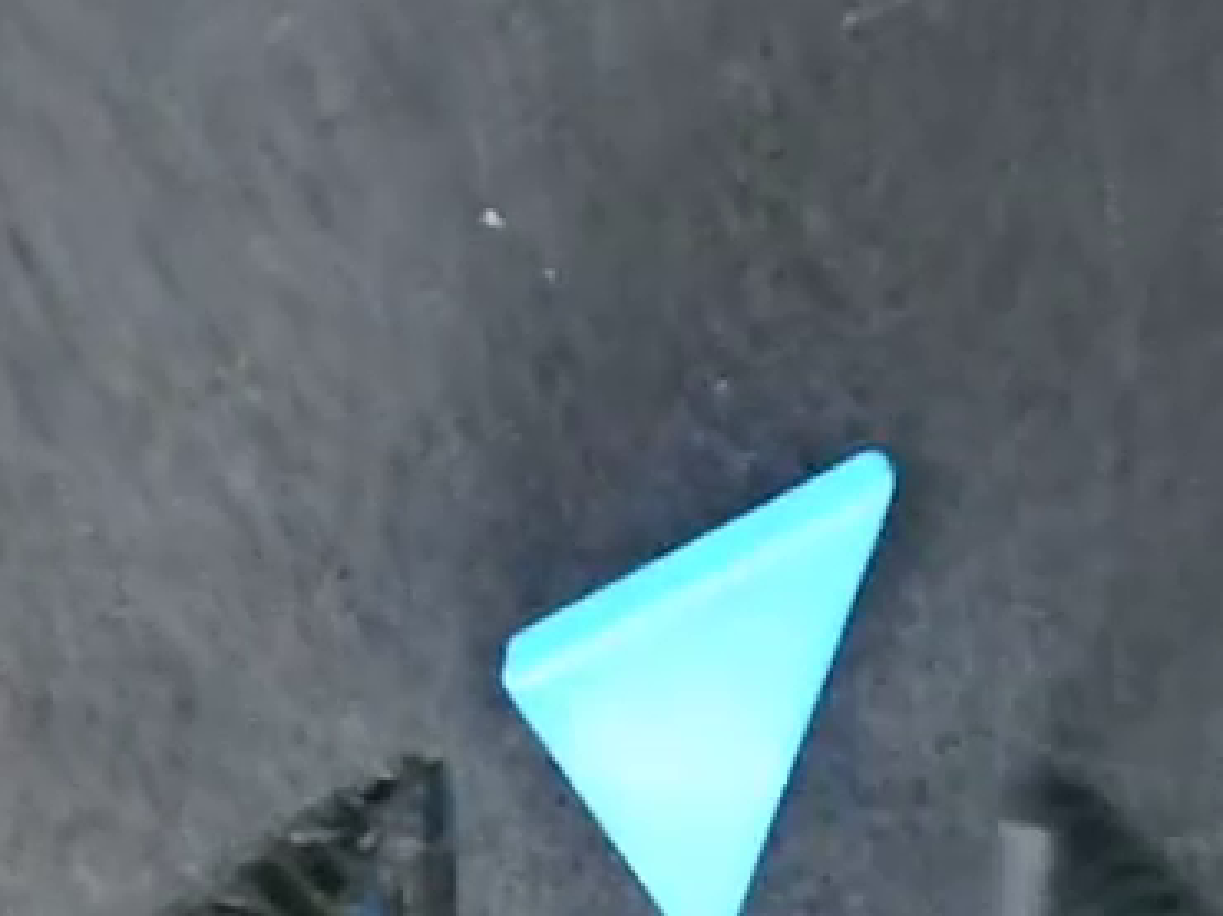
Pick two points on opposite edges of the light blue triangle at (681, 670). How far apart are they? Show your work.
True span ≈ 2.3 cm
Edges: (544, 619), (810, 718)
Apparent span = √((810 − 544)² + (718 − 619)²) = 284 px
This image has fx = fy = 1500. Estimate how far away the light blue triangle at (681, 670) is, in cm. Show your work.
Distance = focal length × true span / apparent span = 1500 × 2.3 / 284 = 12.1 cm
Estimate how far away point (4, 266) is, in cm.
11.4
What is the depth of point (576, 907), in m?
0.136
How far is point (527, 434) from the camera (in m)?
0.118
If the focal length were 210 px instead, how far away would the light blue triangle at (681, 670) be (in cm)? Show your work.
Distance = focal length × true span / apparent span = 210 × 2.3 / 284 = 1.7 cm
